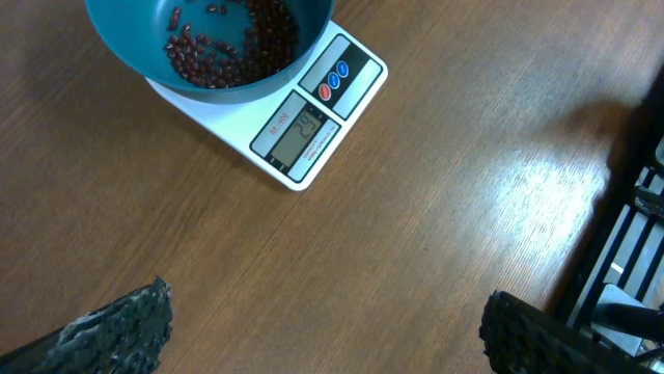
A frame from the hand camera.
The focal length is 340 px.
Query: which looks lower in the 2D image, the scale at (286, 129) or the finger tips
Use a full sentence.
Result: In the 2D image, the finger tips appear lower than the scale at (286, 129).
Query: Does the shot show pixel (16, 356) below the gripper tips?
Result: Yes.
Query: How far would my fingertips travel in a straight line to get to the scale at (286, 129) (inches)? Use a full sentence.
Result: Distance from the claw tips to the scale is estimated at 9.0 in.
